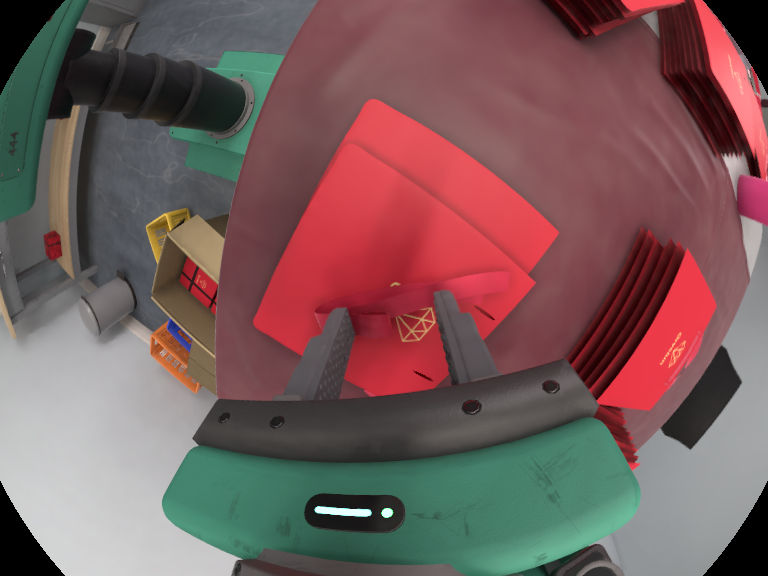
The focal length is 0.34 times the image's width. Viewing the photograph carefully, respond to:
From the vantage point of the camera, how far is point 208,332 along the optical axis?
69.5 centimetres

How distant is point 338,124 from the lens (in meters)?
0.138

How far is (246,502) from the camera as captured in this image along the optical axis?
36 mm

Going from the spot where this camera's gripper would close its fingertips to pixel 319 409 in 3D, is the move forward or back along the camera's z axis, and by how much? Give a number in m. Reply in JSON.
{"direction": "back", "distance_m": 0.089}

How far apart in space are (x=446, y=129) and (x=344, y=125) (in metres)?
0.063

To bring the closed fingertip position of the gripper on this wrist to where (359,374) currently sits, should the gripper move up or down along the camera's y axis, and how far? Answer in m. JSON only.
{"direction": "down", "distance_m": 0.053}

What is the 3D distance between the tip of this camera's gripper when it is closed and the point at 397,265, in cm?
3.1

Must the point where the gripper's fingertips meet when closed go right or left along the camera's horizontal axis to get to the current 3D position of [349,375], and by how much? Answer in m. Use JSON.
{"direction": "left", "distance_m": 0.033}

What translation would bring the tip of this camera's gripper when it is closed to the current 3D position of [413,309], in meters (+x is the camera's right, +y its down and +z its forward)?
(0.014, -0.001, 0.017)

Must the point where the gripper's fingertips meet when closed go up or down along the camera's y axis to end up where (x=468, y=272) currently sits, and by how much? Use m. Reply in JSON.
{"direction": "up", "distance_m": 0.025}

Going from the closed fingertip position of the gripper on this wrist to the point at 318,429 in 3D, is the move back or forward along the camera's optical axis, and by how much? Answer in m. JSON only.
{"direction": "back", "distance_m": 0.096}

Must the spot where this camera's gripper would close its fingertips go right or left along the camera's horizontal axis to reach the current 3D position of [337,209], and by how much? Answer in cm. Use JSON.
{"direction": "left", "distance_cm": 3.3}

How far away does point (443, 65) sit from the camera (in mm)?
118

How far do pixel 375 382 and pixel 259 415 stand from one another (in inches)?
5.74

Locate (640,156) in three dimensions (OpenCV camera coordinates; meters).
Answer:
(0.218, -0.112, 0.121)

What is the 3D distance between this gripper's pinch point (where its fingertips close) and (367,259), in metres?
0.037

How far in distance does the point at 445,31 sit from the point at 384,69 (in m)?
0.053

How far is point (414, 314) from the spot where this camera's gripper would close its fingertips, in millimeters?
27

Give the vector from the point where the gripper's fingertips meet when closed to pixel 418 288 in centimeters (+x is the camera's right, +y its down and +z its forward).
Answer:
(1.7, -1.5, 1.1)

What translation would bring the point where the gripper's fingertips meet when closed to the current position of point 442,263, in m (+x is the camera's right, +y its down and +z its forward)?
(0.031, -0.031, 0.006)
